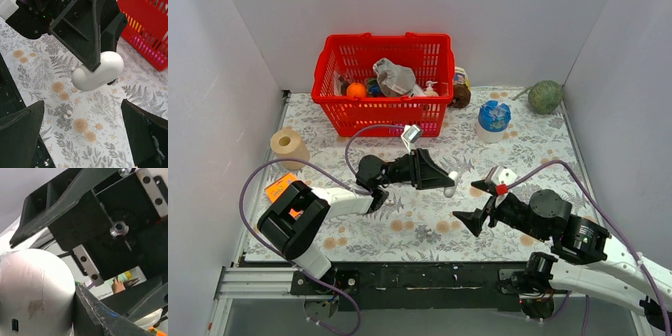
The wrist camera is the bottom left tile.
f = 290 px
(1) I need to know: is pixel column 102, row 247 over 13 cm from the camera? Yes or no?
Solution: yes
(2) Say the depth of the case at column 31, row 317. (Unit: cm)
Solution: 12.3 cm
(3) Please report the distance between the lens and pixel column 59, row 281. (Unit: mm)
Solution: 124 mm
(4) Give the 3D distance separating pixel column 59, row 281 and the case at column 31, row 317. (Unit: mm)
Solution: 20 mm
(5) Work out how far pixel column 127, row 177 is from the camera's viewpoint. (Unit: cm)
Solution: 24.1 cm
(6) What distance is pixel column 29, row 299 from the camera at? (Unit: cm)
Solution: 12.1 cm
